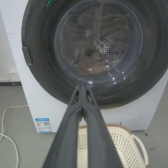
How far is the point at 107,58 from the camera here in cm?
45.7

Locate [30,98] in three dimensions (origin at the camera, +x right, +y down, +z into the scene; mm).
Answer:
(-237, 64, 503)

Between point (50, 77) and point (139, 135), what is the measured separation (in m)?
0.58

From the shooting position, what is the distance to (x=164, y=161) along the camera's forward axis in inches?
20.44

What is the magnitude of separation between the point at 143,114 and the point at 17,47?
620 millimetres

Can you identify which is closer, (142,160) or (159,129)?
(142,160)

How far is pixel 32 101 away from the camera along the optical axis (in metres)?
0.51

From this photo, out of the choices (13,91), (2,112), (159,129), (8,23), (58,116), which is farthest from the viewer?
(13,91)

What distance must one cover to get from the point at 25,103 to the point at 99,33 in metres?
0.78

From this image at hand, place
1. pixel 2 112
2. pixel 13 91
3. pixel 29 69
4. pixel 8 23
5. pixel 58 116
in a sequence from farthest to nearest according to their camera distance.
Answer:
pixel 13 91 → pixel 2 112 → pixel 58 116 → pixel 29 69 → pixel 8 23

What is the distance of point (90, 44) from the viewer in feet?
1.41

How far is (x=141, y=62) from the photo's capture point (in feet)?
1.30

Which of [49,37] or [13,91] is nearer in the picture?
[49,37]

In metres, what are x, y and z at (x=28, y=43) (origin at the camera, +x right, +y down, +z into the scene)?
(-0.177, -0.128, 0.359)

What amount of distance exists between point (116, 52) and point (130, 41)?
6.4 centimetres

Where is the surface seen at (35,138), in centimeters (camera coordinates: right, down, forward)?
(-27.2, 30.2, 63.4)

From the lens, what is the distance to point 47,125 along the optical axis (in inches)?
23.41

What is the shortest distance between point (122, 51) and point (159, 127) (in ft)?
1.82

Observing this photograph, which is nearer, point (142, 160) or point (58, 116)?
point (142, 160)

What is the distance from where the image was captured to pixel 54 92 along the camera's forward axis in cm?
44.7

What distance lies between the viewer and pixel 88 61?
467 millimetres

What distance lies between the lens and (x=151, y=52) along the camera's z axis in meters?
0.37

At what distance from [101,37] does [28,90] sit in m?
0.37
